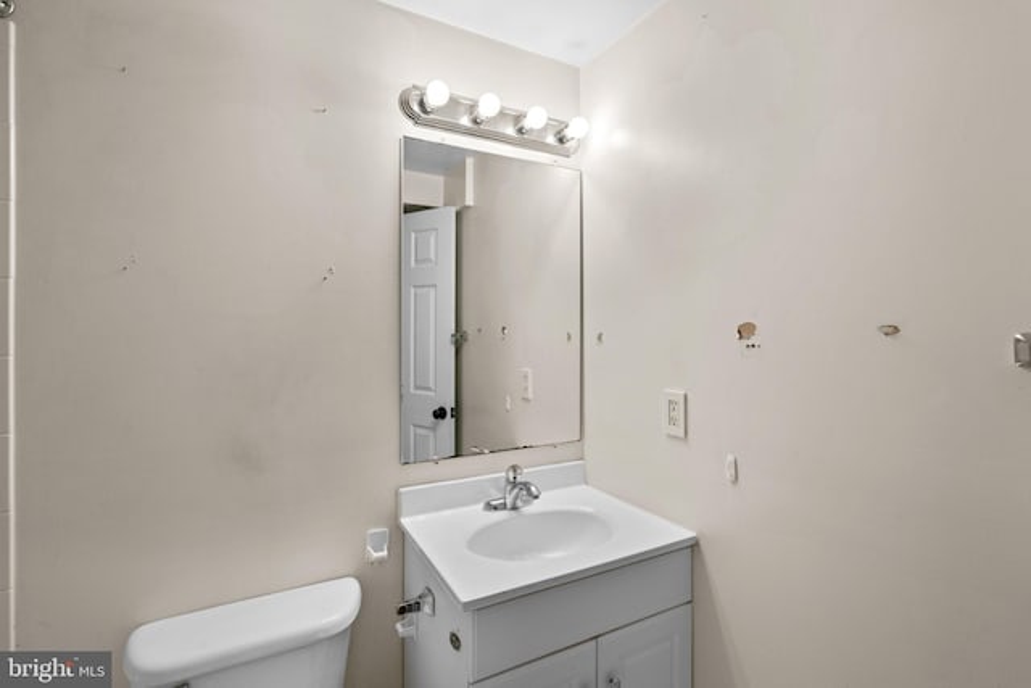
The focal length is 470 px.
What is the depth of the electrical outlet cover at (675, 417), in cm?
129.0
